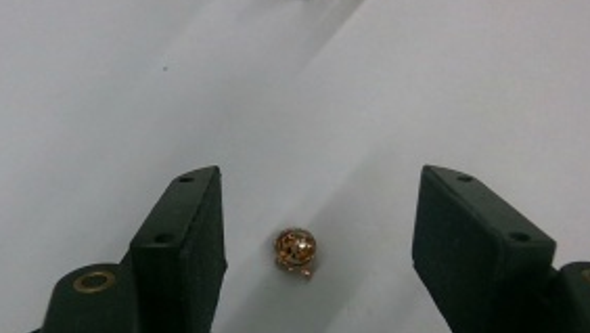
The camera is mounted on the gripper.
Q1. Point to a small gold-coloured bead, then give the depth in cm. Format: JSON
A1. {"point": [296, 250], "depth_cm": 12.7}

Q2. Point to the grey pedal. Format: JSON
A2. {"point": null}

